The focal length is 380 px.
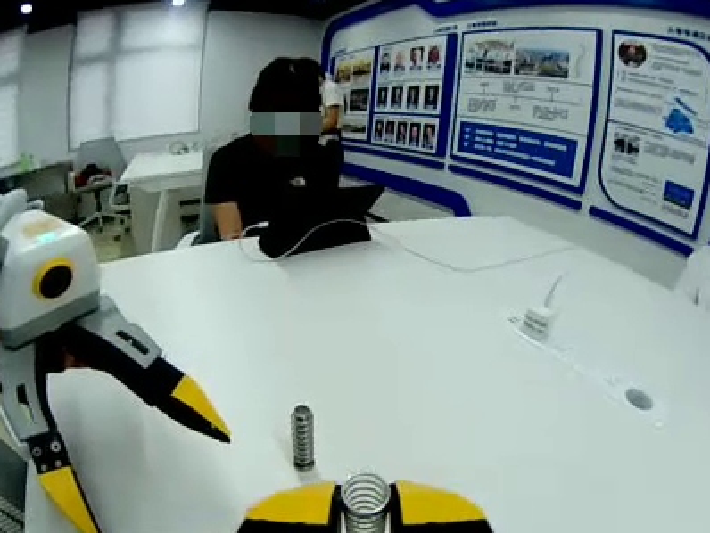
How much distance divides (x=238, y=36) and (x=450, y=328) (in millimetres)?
4792

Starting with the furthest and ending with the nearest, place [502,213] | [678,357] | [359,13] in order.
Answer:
[359,13], [502,213], [678,357]

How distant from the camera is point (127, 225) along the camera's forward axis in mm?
3520

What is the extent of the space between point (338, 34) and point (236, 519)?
487.2 cm

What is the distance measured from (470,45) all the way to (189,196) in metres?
2.962

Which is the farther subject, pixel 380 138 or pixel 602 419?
pixel 380 138

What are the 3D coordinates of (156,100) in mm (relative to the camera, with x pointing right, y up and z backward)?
(-2307, 1995, -3653)

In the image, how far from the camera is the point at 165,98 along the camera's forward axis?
370.3 cm

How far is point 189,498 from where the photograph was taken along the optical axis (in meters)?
0.210

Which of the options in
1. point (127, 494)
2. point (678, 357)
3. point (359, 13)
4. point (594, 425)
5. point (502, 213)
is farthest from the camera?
point (359, 13)

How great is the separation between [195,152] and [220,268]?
2843 millimetres

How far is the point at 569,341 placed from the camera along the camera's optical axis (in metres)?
0.448

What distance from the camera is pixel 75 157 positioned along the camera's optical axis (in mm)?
3327

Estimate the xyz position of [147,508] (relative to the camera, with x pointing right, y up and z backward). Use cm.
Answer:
(-14.9, -16.4, -19.3)

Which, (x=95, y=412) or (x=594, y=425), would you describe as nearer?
(x=95, y=412)

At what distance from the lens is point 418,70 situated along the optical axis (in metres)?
2.963

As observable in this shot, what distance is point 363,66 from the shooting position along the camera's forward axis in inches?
144.61

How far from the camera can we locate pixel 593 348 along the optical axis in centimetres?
43.2

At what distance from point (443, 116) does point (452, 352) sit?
2.823 meters

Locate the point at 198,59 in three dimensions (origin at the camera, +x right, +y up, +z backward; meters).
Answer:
(-1.858, 2.524, -3.743)

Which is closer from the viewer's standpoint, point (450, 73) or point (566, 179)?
point (566, 179)

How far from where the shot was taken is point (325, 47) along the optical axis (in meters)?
4.334

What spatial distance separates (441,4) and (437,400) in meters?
3.309
